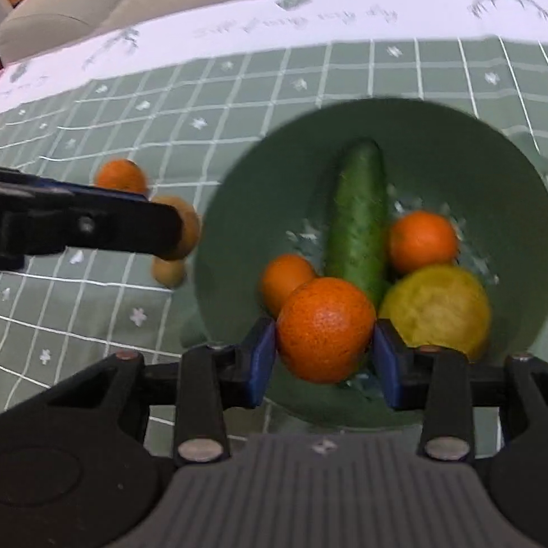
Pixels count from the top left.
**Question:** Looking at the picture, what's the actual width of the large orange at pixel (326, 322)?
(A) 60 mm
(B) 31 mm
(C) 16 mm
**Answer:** (B) 31 mm

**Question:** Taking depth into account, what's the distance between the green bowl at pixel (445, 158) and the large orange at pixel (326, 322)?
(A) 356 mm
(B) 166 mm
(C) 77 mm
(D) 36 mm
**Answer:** (B) 166 mm

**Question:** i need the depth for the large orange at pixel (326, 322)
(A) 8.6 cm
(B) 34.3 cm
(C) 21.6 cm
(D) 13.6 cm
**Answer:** (D) 13.6 cm

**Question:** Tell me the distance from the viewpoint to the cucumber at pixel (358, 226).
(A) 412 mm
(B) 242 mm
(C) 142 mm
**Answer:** (B) 242 mm

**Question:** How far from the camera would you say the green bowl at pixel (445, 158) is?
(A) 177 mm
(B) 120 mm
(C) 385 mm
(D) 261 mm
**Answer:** (D) 261 mm

